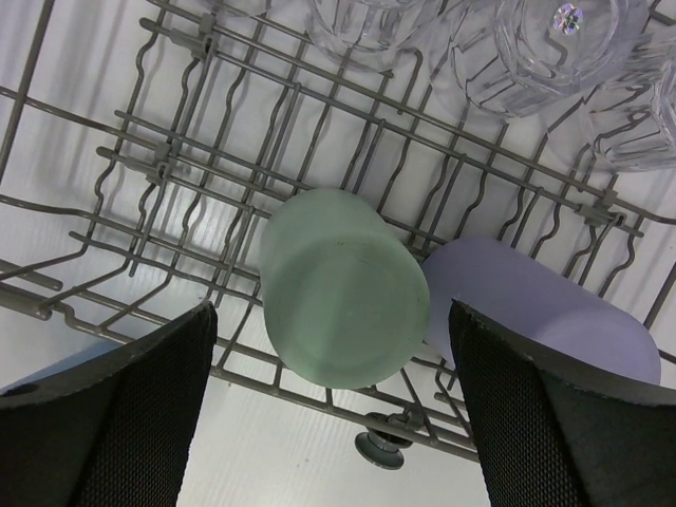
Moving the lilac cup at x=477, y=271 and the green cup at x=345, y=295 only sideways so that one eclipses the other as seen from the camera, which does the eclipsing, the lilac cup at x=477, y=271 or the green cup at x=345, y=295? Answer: The green cup
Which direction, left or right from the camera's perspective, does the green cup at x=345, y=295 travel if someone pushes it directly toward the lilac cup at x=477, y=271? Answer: Right
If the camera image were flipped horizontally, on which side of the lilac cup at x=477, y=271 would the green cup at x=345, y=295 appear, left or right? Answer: Right
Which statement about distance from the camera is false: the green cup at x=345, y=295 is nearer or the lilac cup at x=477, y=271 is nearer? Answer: The lilac cup is nearer
